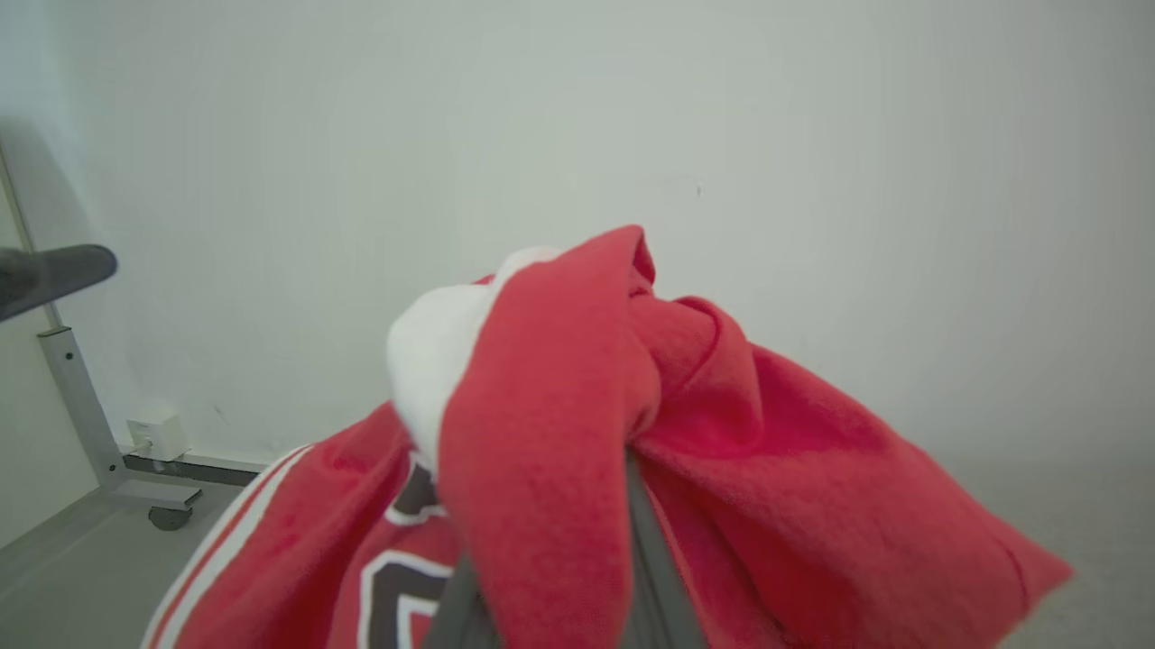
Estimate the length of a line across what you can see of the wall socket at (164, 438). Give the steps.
Physical size: about 9.7 cm
Opposite edges: (133, 442), (185, 436)
Size in pixels = sqrt((185 - 133)^2 + (442 - 436)^2) = 52 px
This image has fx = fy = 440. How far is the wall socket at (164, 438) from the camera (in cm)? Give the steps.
Distance = focal length * physical size / size in pixels = 440 * 9.7 / 52 = 82.1 cm
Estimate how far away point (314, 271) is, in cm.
70.8
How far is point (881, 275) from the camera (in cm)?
58.5
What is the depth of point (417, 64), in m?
0.573
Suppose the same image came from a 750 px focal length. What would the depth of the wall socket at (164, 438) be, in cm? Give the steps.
Distance = focal length * physical size / size in pixels = 750 * 9.7 / 52 = 139.9 cm
